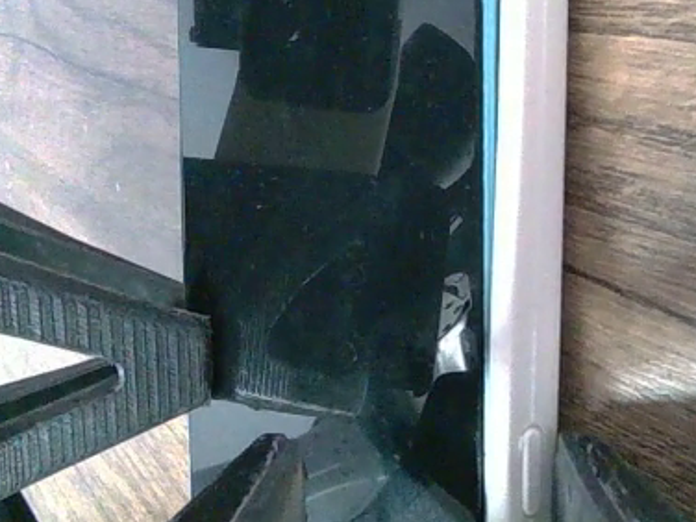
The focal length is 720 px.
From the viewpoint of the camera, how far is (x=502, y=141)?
0.09m

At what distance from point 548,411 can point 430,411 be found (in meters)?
0.02

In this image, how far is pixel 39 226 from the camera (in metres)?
0.15

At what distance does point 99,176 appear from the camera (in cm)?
22.7

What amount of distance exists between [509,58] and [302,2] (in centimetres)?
4.1

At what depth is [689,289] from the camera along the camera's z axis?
0.08 meters

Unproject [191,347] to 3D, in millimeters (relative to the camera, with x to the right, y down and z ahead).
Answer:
(-27, 15, 131)

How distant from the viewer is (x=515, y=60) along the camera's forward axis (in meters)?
0.08

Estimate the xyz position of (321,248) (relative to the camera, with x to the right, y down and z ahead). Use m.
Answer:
(-0.004, -0.002, 0.112)

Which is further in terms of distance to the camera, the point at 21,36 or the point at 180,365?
the point at 21,36

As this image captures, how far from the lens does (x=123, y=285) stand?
0.14 metres

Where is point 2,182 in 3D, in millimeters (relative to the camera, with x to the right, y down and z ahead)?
(-143, -33, 312)

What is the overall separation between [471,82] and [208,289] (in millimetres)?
70

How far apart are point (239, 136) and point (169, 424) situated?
0.337ft

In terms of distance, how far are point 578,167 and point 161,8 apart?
13.1 centimetres

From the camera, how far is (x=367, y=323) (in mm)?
105

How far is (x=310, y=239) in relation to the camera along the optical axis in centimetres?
11.4

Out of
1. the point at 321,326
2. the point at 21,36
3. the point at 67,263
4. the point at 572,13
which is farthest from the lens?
the point at 21,36

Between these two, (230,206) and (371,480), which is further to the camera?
(230,206)

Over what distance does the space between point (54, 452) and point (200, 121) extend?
2.45 inches

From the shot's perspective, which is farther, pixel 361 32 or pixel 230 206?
pixel 230 206

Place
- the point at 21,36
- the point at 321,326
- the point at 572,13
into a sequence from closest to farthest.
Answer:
the point at 572,13 → the point at 321,326 → the point at 21,36

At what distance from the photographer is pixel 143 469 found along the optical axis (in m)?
0.22
